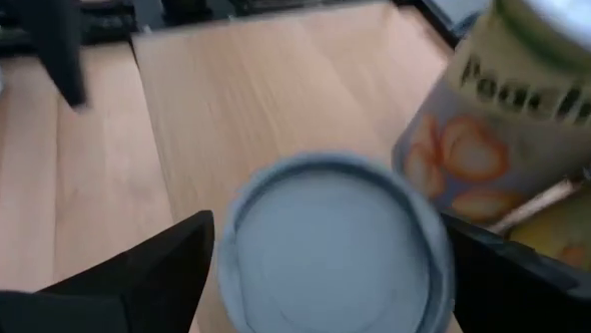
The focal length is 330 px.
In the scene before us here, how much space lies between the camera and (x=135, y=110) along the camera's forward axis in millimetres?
357

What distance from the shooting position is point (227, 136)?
0.572 ft

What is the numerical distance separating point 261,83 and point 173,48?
0.208ft

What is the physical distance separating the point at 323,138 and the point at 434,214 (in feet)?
0.301

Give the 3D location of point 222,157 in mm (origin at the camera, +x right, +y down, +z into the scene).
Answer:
(-37, -4, 167)

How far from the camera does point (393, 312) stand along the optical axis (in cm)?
9.0

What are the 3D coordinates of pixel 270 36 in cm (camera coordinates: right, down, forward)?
(-1.7, -8.9, 22.4)

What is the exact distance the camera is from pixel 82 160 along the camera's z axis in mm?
317

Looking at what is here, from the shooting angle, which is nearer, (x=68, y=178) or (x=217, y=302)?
(x=217, y=302)

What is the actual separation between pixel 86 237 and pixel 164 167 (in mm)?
175

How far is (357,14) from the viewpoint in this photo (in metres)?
0.251

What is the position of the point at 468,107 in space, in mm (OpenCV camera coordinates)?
(60, -20, 114)

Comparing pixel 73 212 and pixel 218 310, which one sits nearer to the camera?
pixel 218 310

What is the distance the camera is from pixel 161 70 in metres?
0.196

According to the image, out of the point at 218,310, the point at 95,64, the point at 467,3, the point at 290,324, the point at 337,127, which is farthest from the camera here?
the point at 467,3

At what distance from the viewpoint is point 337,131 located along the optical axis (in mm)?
184

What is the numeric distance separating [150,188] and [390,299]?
274 millimetres

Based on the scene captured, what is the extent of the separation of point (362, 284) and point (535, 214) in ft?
0.294

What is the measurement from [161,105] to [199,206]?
68 millimetres

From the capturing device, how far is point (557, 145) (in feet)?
0.339

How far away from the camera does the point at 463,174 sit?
0.130 metres

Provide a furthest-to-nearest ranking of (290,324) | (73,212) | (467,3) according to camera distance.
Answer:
(467,3)
(73,212)
(290,324)

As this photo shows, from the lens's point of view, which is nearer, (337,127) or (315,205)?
(315,205)
